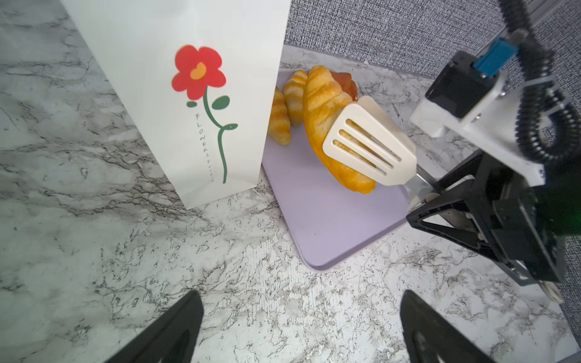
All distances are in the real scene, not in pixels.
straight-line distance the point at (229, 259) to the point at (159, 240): 0.096 meters.
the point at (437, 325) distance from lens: 0.072 meters.
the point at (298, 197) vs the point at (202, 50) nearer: The point at (202, 50).
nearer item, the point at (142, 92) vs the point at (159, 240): The point at (142, 92).
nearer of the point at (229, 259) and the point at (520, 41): The point at (520, 41).
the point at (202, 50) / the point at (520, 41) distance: 0.189 meters.
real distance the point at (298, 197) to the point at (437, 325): 0.291 meters.
